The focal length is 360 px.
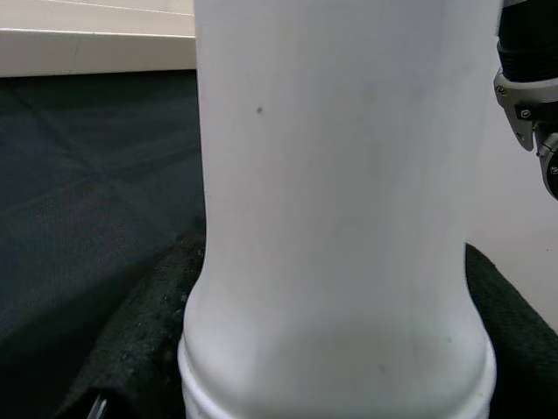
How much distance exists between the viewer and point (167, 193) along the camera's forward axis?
24.1 cm

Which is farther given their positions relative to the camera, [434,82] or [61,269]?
[61,269]

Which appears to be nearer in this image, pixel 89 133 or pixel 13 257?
pixel 13 257

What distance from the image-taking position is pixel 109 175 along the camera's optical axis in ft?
0.764

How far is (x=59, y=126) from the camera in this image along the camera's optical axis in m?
0.247

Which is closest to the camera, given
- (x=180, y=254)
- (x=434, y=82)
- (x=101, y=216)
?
(x=434, y=82)

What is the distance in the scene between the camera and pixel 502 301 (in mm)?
65

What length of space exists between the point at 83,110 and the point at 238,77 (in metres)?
0.258

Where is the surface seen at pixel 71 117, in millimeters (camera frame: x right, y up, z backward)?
(-150, 67, -257)

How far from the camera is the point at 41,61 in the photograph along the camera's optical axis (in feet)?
0.868

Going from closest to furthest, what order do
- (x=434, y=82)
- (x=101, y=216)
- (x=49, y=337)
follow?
(x=434, y=82) < (x=49, y=337) < (x=101, y=216)

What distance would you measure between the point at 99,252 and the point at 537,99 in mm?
264

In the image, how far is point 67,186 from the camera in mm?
215

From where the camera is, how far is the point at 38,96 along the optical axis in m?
0.259

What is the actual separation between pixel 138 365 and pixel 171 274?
0.059 ft

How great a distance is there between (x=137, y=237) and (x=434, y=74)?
0.193 m

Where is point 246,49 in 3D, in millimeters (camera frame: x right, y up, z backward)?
(-5, 25, -56)

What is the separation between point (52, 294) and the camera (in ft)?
0.564

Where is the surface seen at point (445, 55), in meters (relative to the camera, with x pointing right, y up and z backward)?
(0.024, 0.023, -0.052)

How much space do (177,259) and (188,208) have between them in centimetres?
17.0

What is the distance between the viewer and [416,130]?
53 mm

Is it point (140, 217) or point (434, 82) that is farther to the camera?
point (140, 217)

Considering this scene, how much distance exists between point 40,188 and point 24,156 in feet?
0.097
